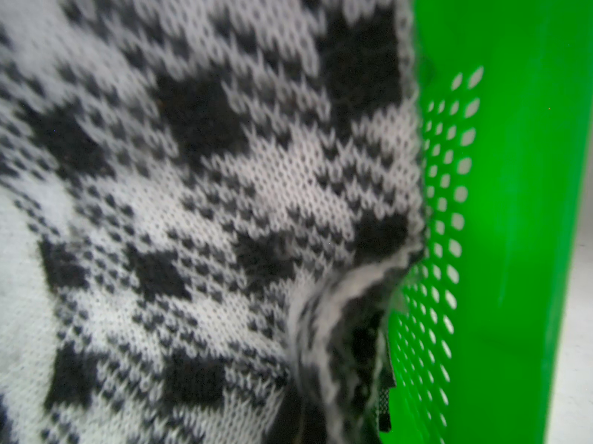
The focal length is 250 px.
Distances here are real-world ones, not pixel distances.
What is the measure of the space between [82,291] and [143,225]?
0.141 feet

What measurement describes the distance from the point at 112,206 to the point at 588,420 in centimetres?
24.7

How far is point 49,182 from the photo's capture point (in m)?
0.084

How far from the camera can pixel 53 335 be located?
10.7cm

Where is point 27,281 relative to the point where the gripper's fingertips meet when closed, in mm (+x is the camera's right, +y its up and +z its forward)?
(-110, 29, 9)

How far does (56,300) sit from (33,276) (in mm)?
12

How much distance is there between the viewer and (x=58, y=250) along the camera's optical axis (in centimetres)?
9.5

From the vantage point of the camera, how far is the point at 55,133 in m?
0.076

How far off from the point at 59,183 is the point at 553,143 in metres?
0.139

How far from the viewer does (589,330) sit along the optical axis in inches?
4.77

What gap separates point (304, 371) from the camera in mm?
79

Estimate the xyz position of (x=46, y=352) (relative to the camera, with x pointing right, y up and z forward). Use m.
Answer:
(-0.099, -0.049, 0.108)

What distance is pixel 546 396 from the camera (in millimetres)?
66

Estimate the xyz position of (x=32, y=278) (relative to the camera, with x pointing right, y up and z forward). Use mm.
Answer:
(-99, -20, 103)

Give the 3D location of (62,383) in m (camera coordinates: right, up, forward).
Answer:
(-0.091, -0.059, 0.106)

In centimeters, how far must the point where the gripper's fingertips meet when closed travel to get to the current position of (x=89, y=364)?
8.7

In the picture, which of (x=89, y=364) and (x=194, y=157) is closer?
(x=194, y=157)

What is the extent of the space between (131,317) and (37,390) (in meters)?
0.052

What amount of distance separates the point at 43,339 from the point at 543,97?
0.182m

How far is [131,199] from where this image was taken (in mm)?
78

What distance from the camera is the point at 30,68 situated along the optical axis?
0.235ft
